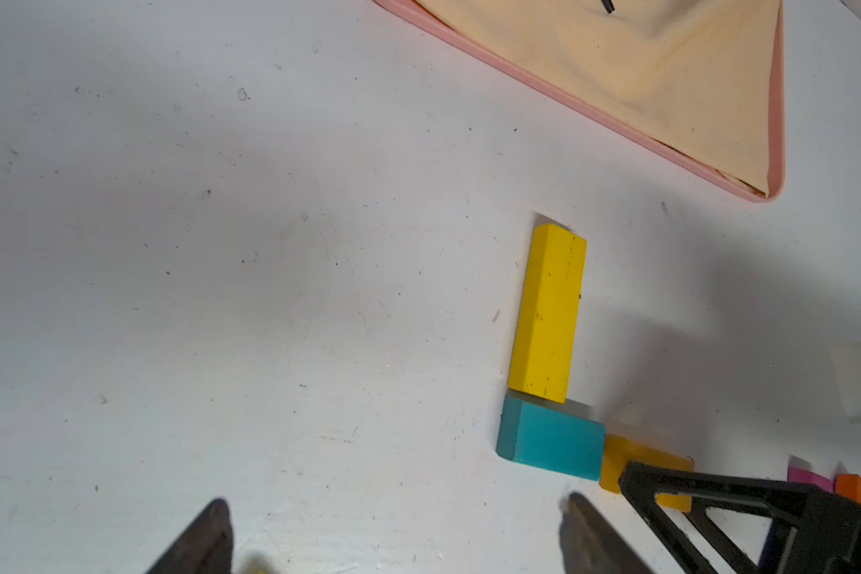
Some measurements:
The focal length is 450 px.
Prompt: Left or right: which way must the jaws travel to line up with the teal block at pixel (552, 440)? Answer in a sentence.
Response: To grasp the teal block at pixel (552, 440), the jaws have to slide right.

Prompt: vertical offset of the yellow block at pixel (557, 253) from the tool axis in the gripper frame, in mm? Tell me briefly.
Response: Move 24 millimeters down.

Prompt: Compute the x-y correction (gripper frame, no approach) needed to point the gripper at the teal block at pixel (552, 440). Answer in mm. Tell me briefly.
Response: It's 84 millimeters right and 97 millimeters down.

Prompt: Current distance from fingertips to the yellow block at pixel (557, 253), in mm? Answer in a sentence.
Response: The separation between the fingertips and the yellow block at pixel (557, 253) measures 194 millimeters.

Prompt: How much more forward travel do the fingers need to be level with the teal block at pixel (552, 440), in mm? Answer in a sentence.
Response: Counting only the direction the gripper points, the teal block at pixel (552, 440) is ahead of the jaw tips by 108 millimeters.

